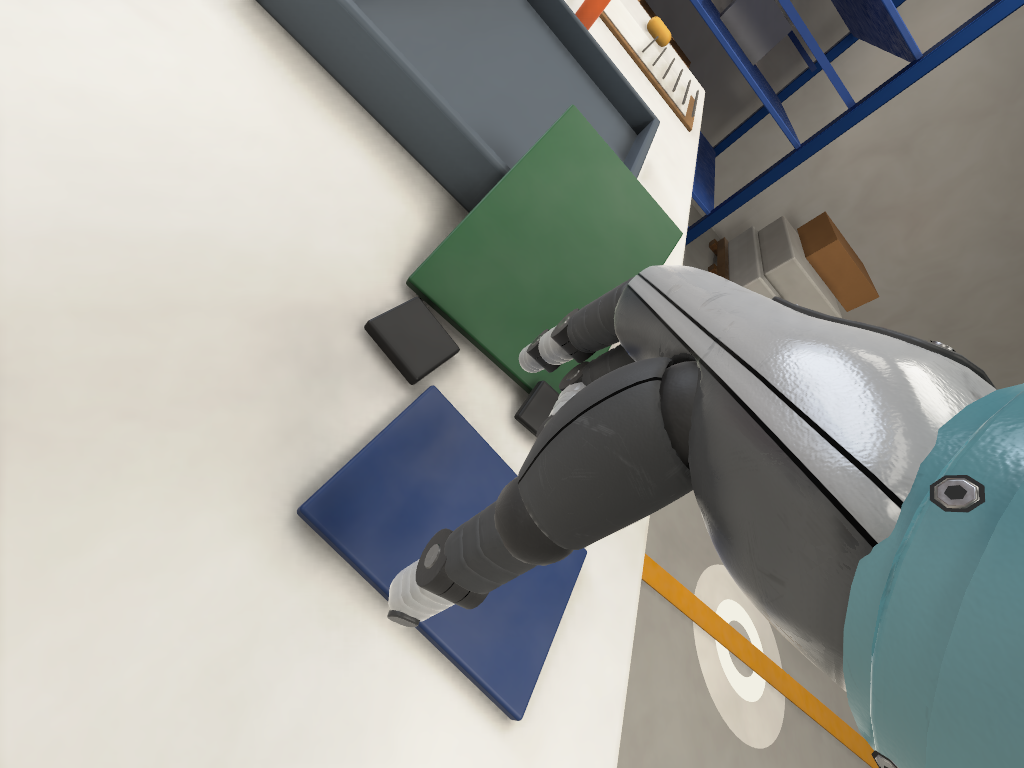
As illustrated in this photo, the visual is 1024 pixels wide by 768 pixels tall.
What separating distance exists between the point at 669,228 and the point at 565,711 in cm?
32.4

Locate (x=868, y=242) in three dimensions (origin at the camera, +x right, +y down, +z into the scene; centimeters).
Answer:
(325.0, -129.0, 397.9)

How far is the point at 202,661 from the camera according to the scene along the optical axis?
0.138 metres

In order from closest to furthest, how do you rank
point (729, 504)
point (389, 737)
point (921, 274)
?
point (729, 504)
point (389, 737)
point (921, 274)

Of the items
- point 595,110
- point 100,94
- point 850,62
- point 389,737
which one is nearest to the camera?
point 389,737

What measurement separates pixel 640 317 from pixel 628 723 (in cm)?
160.9

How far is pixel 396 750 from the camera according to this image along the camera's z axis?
16.0cm

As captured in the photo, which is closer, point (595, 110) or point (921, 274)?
point (595, 110)

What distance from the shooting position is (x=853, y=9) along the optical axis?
2.382 metres

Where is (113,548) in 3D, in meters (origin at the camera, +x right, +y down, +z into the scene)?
(-0.124, 0.051, 0.136)

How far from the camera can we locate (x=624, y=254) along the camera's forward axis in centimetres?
32.0

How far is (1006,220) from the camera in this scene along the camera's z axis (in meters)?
3.562

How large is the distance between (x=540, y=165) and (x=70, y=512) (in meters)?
0.293

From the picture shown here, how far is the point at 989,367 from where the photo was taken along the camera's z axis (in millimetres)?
4325

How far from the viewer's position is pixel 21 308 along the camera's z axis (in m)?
0.146

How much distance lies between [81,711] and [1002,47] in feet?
16.718

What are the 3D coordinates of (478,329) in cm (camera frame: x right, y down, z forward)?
(-2.0, -3.3, 26.4)

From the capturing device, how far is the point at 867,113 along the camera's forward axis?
2.033 meters

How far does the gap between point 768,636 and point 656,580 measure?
79.0 cm

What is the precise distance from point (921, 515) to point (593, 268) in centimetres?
28.0

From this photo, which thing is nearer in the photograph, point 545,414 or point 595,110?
point 545,414

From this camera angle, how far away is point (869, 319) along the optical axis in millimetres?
4406

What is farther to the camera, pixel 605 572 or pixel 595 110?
pixel 595 110
